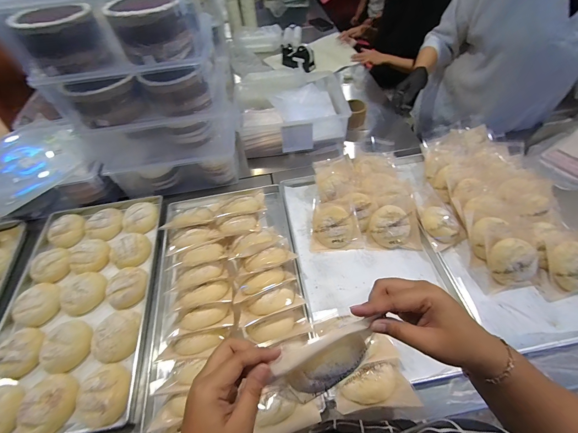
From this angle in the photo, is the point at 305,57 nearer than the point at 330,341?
No

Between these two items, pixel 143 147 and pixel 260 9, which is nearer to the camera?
pixel 143 147

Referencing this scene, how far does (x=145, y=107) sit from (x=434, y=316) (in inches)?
28.39

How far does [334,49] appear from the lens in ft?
4.343

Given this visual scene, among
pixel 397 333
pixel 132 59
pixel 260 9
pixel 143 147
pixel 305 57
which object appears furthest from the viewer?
pixel 260 9

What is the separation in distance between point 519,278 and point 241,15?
1.631 meters

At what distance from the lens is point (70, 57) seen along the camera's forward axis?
54.6cm

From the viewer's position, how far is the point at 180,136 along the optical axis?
0.757 metres

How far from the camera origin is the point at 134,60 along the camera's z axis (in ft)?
1.880

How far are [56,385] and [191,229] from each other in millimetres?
389

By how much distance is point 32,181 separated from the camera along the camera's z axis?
729 millimetres

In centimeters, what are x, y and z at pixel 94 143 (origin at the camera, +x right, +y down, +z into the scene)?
(-51.0, -19.2, 72.2)

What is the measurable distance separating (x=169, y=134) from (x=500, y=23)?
3.060 ft

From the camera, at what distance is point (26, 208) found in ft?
2.705

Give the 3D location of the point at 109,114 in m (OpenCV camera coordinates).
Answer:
(-0.411, -0.233, 0.632)

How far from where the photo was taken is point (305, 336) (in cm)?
54.6

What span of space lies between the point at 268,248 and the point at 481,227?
49.5 centimetres

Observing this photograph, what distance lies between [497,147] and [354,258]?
20.54 inches

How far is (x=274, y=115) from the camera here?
97.7 cm

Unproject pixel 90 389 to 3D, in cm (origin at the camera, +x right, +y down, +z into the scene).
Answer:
(-37.1, 32.3, 51.5)

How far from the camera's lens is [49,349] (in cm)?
56.6

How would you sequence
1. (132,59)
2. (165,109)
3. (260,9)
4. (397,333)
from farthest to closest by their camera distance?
(260,9), (165,109), (132,59), (397,333)
